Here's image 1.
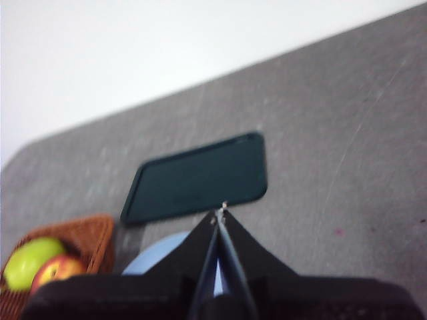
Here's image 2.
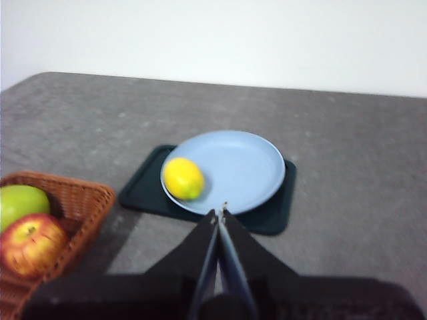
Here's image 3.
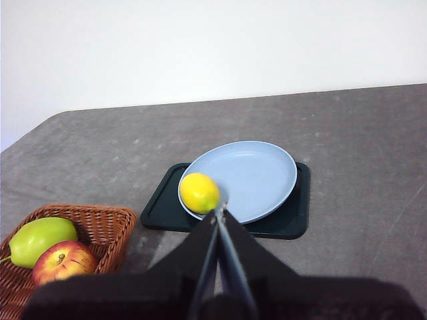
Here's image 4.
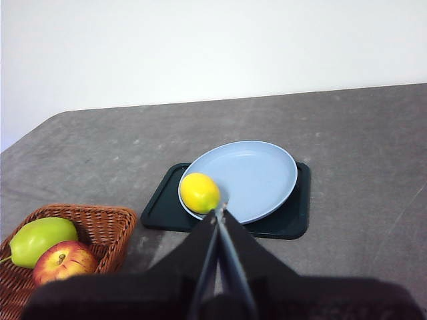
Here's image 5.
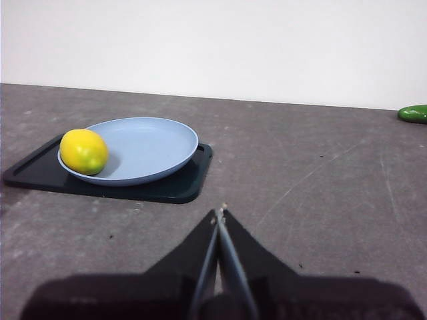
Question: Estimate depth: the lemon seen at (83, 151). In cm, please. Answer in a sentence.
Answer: The estimated depth of the lemon seen at (83, 151) from the camera is 39.0 cm.

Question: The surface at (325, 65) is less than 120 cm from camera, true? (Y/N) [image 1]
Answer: Y

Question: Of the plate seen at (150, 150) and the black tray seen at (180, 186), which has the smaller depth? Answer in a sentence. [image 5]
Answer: The plate seen at (150, 150) and the black tray seen at (180, 186) differ in depth, and the closer of them is the black tray.

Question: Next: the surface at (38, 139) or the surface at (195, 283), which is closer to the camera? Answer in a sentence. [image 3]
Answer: Between the surface at (195, 283) and the surface at (38, 139), the nearer to the camera turns out to be the surface at (195, 283).

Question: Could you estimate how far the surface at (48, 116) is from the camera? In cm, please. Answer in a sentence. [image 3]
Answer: The range from the camera to the surface at (48, 116) is 104.1 cm.

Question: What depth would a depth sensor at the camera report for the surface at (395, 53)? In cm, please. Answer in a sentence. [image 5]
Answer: Looking through the camera, the surface at (395, 53) is about 68.2 cm away.

